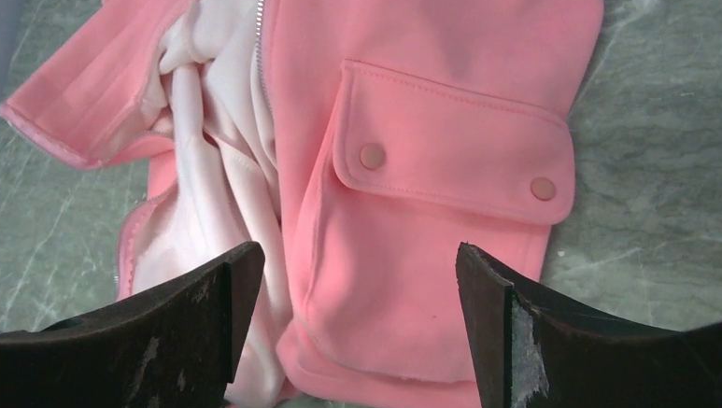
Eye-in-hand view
Quick one: how much further out is the point at x=168, y=105 than the flap pocket seen at x=447, y=150?
[a] 0.138 meters
[b] 0.052 meters
[c] 0.085 meters
[c]
is the point at x=419, y=273 behind the point at x=152, y=6 depth-wise
[a] Yes
[b] No
[b]
quick q: the point at x=148, y=328 farther from cam than the point at x=68, y=281?
[a] No
[b] Yes
[a]
What depth does the camera see the point at x=547, y=138 at?
[a] 0.107 meters
[b] 0.164 meters
[c] 0.251 meters
[c]
Is the point at x=468, y=348 in excess of 0.63 meters from the lens?
[a] No
[b] Yes
[a]
